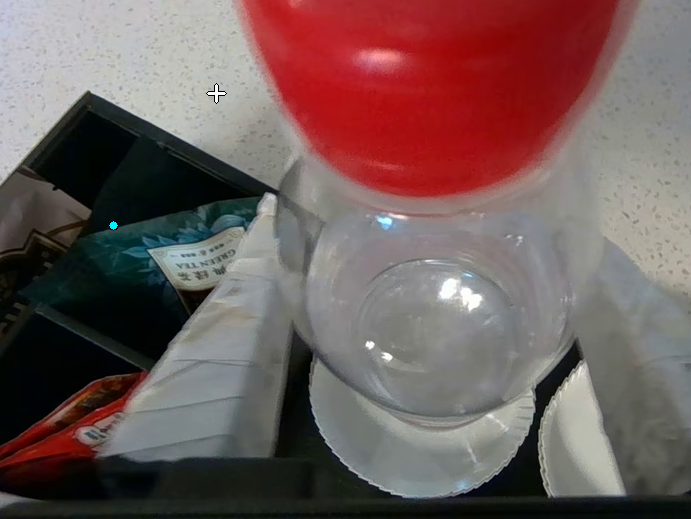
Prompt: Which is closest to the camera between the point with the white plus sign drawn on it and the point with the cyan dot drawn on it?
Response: point with the cyan dot drawn on it

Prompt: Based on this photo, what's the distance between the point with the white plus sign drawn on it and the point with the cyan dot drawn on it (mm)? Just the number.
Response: 174

